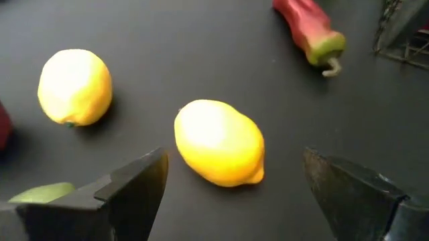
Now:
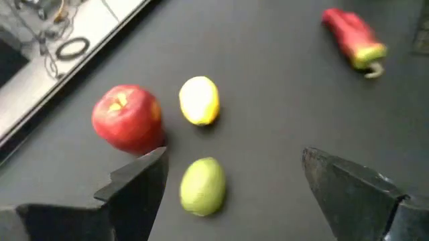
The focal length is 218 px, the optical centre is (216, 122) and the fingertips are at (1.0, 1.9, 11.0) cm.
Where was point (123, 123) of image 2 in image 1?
out of view
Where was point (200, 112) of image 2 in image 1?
[65, 102]
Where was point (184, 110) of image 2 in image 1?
[42, 99]
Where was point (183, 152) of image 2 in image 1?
[40, 165]
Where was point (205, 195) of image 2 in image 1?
out of view
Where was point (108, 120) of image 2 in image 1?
out of view
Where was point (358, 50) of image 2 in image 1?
[314, 39]
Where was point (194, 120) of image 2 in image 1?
[56, 116]
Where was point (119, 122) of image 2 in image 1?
out of view
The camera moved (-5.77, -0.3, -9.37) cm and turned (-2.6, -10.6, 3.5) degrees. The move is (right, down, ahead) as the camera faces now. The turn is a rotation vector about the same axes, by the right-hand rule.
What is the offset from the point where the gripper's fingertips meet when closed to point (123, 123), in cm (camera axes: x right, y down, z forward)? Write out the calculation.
Same point in image 1: out of view, so can't triangulate
Depth ≈ 22.3 cm
Right of the camera = (x - centre x) · depth / focal length = (123 - 216) · 22.3 / 218 = -9.5 cm
Down from the camera = (y - centre y) · depth / focal length = (123 - 122) · 22.3 / 218 = 0.1 cm
From the fingertips = (right, down, depth) - fingertips = (-9.5, 0.1, 22.3) - (1.0, 1.9, 11.0) = (-10.5, -1.8, 11.3) cm
Would the fingertips close on that exact spot? no
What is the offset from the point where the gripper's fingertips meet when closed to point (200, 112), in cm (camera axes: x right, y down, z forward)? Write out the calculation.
Same point in image 1: (65, 102)
Lens distortion: small
Without the rotation = (65, 102) rotated by (2.6, 10.6, -3.5) degrees = (117, 102)
Shift in x = 117 - 200 = -83 px
Pixels from centre = 117 - 216 = -99 px
Depth = (focal length · move right - pixels from centre · move ahead) / shift = (218 · (-5.77) - (-99) · (-9.37)) / (-83) = (-1257.86 - 927.63) / (-83) = -2185.49 / (-83) = 26.3 cm
Right of the camera = (x - centre x) · depth / focal length = (200 - 216) · 26.3 / 218 = -1.9 cm
Down from the camera = (y - centre y) · depth / focal length = (112 - 122) · 26.3 / 218 = -1.2 cm
From the fingertips = (right, down, depth) - fingertips = (-1.9, -1.2, 26.3) - (1.0, 1.9, 11.0) = (-2.9, -3.1, 15.3) cm
Would the fingertips close on that exact spot? no
